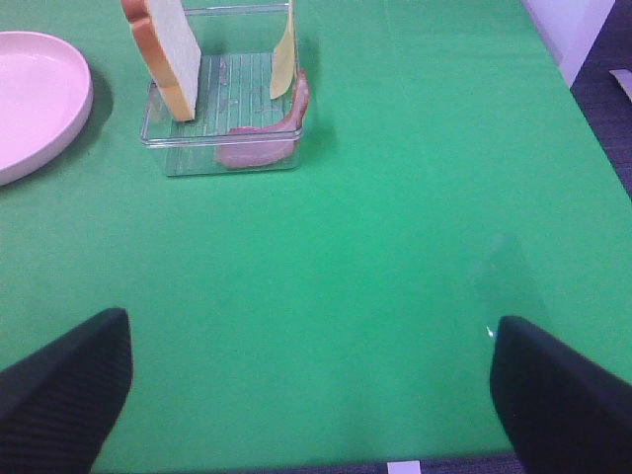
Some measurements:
**Should the TCP slide left or right to align with the bread slice?**
left

**Tell me whether the jaws would still fall short of the bread slice once pushed 60 cm along their axis.**
no

